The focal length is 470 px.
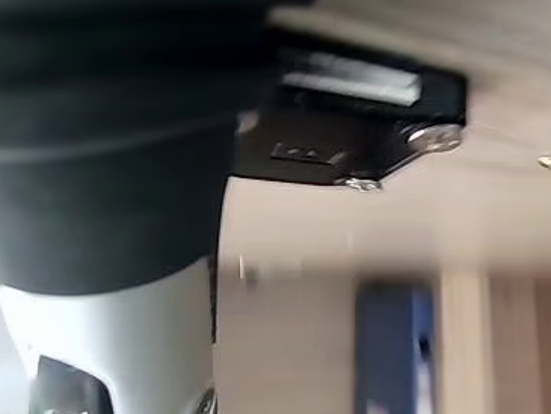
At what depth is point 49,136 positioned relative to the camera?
0.050 m

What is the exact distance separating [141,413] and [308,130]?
48 millimetres

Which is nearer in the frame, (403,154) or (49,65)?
(49,65)

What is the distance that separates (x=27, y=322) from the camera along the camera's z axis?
0.067m

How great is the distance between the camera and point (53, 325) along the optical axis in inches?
2.59

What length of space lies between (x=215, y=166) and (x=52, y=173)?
19 millimetres

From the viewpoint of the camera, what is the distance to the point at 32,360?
73 millimetres

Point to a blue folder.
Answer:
(393, 398)

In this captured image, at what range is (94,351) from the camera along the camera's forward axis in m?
0.068

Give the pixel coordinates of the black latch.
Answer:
[347,136]

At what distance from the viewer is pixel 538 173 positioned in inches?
4.26

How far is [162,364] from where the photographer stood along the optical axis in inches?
2.85

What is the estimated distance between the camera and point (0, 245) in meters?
0.059

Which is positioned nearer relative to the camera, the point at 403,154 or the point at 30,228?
the point at 30,228

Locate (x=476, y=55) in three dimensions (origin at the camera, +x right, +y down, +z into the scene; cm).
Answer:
(2.6, -2.0, 5.9)

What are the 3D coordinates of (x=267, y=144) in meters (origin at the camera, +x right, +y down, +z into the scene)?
(-0.001, -0.010, 0.075)

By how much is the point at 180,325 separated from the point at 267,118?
32mm
